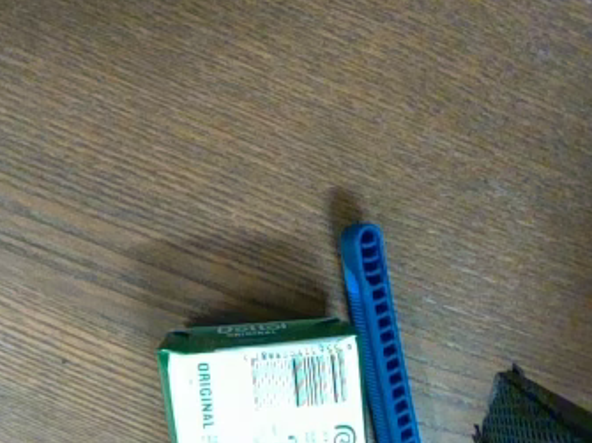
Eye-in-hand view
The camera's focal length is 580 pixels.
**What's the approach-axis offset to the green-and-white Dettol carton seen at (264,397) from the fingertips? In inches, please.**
1.8

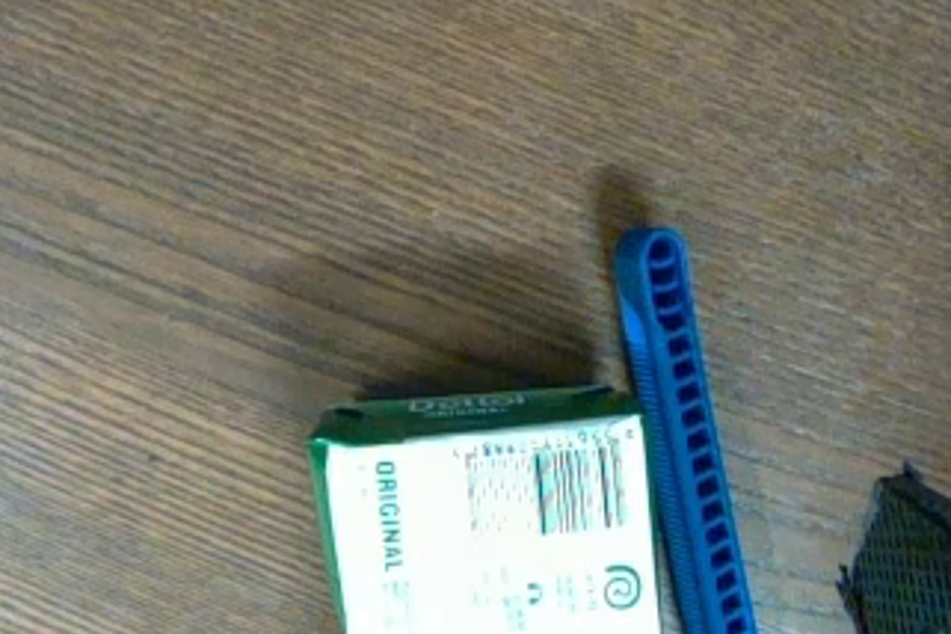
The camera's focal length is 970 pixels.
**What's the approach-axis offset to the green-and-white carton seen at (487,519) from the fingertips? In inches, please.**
1.8

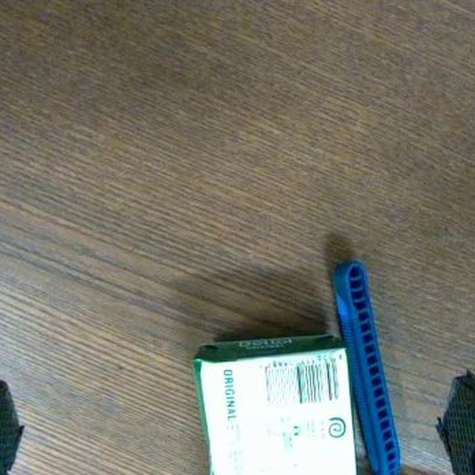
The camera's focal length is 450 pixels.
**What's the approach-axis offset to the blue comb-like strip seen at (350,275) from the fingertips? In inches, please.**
3.2

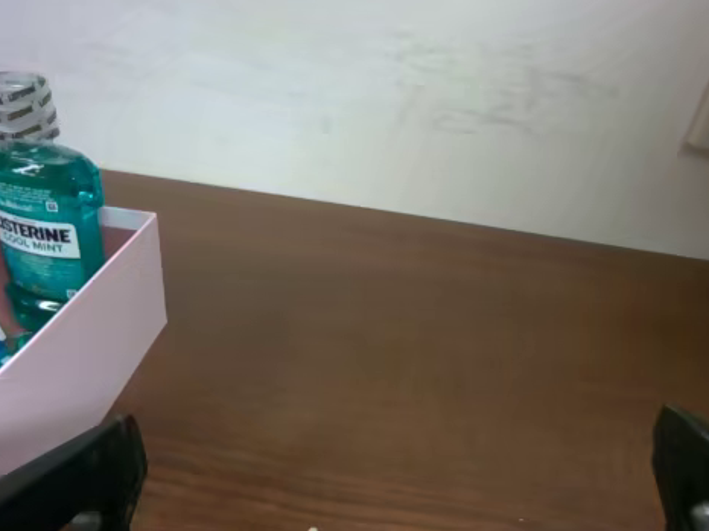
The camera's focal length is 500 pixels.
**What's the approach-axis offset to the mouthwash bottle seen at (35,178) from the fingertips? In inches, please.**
8.0

